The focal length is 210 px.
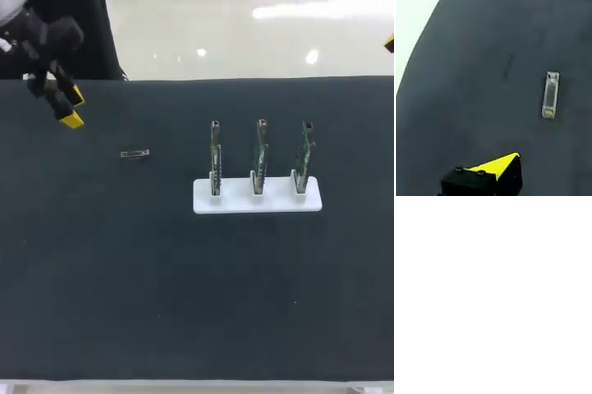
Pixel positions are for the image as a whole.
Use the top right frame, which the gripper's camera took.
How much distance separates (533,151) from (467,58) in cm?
16.4

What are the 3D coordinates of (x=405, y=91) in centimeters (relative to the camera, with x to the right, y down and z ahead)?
(-15.4, -0.7, 32.8)

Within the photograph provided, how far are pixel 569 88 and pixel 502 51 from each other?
4.37 inches

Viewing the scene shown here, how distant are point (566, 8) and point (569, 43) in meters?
0.067

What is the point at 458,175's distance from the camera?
0.293 feet

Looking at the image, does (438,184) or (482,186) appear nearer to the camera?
(482,186)

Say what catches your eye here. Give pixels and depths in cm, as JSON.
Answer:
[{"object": "module", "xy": [550, 95], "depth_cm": 25.3}]

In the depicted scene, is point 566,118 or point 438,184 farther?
point 438,184

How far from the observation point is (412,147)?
0.973 ft

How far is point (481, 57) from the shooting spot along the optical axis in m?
0.302

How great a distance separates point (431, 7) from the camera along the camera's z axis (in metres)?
0.461

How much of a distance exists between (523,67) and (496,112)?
6.9cm

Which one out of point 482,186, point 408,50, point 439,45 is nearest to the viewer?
point 482,186

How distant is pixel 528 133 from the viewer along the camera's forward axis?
0.251 m

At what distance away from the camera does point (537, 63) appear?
0.274 m

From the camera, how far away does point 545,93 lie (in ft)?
0.839

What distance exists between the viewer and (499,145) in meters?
0.259

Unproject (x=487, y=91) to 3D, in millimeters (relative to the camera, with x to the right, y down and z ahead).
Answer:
(-9, -8, 283)
